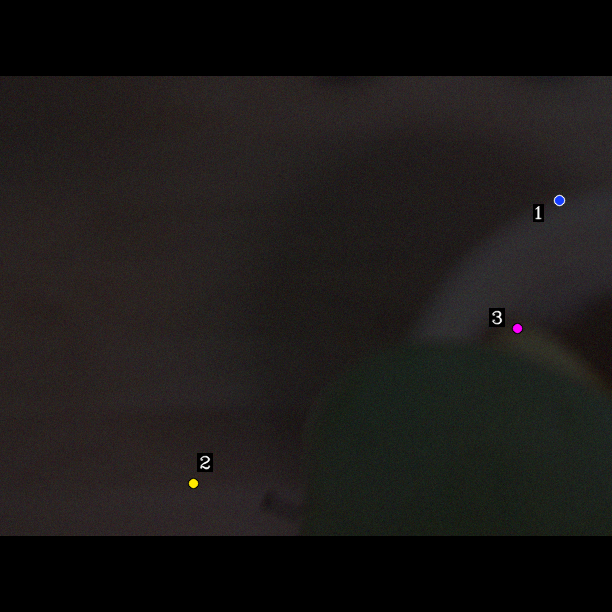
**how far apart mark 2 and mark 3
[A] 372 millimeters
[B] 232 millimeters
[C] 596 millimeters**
[B] 232 millimeters

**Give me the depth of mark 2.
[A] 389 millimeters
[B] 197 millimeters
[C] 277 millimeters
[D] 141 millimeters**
[A] 389 millimeters

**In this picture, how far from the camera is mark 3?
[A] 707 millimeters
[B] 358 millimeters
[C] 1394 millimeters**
[B] 358 millimeters

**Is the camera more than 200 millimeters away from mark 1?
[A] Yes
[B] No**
[A] Yes

